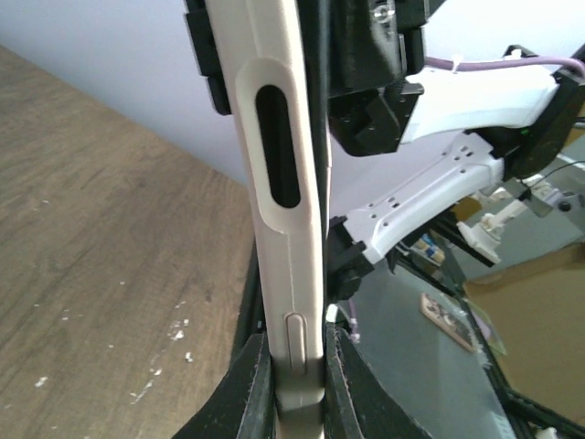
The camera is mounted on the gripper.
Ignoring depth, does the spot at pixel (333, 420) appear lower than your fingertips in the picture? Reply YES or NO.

YES

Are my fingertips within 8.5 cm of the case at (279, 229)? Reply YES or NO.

YES

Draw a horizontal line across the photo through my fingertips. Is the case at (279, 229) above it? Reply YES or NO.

YES

